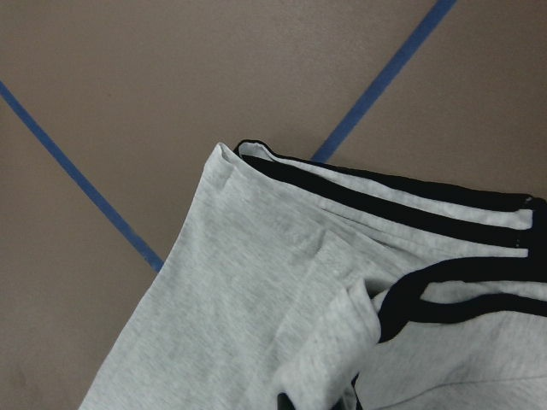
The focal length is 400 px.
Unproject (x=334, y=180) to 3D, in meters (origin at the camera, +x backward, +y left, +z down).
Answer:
(-0.262, -0.040, -0.015)

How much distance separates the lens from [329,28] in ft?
0.908

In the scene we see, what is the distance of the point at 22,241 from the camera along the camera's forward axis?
0.363 meters

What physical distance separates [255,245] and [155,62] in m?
0.178

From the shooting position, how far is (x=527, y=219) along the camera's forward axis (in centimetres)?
22.4

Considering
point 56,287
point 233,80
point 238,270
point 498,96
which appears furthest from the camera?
point 56,287

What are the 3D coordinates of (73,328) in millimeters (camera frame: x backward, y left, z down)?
(-335, 170, 106)

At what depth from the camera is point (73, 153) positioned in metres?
0.352

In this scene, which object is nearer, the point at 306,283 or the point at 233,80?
the point at 306,283

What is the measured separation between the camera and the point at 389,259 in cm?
24.7

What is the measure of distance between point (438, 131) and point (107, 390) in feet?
1.025

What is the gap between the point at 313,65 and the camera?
27.9cm

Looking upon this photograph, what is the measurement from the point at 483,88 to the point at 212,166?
0.593ft

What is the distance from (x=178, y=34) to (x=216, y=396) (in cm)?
28.1

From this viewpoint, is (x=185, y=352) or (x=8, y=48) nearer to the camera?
(x=185, y=352)

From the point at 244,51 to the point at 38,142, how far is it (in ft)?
0.715

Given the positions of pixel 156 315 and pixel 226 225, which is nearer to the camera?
pixel 226 225

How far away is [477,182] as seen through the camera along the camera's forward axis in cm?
23.8

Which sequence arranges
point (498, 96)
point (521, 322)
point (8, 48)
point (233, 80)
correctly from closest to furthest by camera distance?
1. point (521, 322)
2. point (498, 96)
3. point (233, 80)
4. point (8, 48)

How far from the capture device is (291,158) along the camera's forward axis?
277 millimetres

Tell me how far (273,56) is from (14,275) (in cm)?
30.5

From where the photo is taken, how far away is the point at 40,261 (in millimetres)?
354

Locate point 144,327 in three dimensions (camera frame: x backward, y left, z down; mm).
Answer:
(-305, 100, 96)
